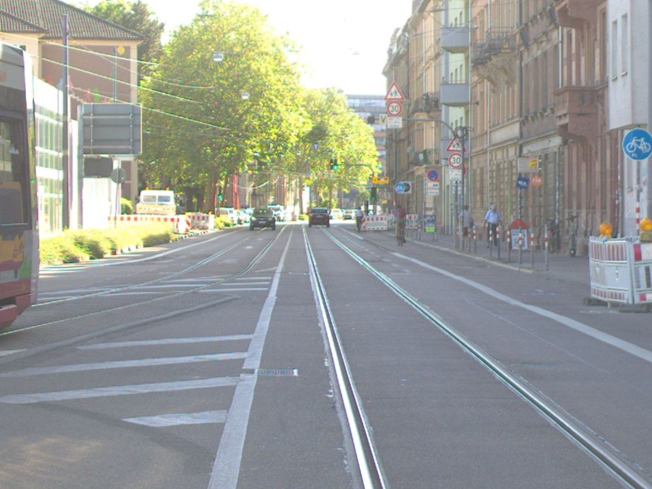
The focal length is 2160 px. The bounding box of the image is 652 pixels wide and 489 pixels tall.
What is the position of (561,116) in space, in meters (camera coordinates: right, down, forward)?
(8.22, -4.45, 75.14)

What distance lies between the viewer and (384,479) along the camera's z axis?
11.9 meters

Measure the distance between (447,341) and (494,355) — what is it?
2505 mm

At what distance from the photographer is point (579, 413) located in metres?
15.5

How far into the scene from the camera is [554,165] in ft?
247

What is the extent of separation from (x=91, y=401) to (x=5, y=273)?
6.45m

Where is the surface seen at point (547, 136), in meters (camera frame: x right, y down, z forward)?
(8.16, -3.94, 79.19)

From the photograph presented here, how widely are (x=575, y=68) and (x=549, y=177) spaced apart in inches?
232

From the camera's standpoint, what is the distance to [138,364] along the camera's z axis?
64.8 feet

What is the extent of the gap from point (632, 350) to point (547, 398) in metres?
5.57

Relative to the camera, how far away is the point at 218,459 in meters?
12.7

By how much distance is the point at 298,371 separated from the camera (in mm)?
19469

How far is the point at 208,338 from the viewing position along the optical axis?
23892mm

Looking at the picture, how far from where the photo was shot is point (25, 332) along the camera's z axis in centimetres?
2490

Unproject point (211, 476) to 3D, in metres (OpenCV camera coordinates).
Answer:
(-0.63, 1.27, 11.99)

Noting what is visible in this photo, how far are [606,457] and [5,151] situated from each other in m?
11.3

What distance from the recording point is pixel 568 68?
73.6 m

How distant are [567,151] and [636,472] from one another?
2492 inches
